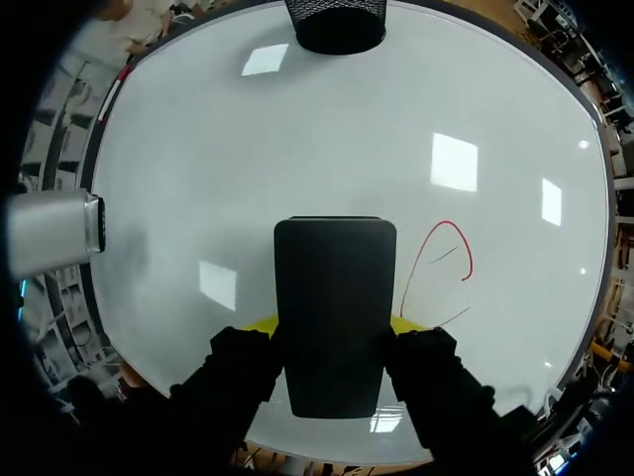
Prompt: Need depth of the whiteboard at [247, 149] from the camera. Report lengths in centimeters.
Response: 13.8 centimeters

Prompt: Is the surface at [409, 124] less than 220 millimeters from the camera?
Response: yep

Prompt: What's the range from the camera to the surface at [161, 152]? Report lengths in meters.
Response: 0.149 meters

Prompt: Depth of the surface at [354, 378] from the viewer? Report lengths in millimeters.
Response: 84 millimeters

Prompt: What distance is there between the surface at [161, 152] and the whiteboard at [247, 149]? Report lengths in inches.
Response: 4.4 inches

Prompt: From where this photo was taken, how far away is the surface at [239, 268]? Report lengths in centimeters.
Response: 14.6 centimeters

